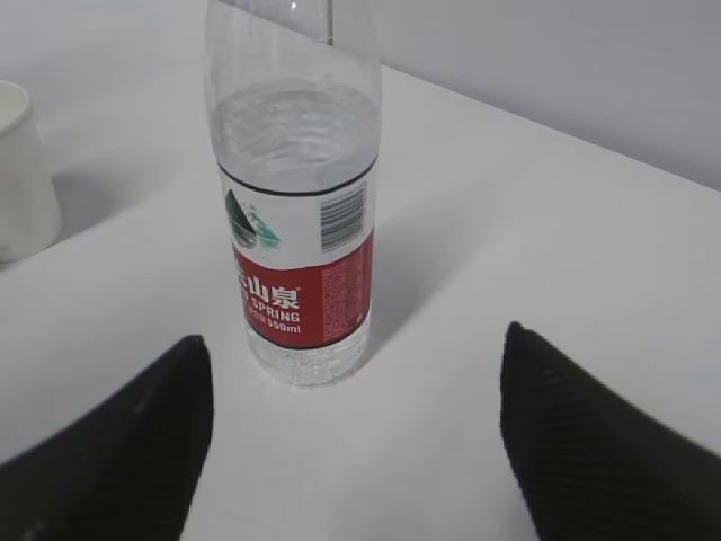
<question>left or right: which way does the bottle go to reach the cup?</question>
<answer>left</answer>
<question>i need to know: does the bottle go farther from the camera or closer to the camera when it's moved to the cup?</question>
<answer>farther</answer>
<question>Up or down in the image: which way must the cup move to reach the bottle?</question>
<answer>up</answer>
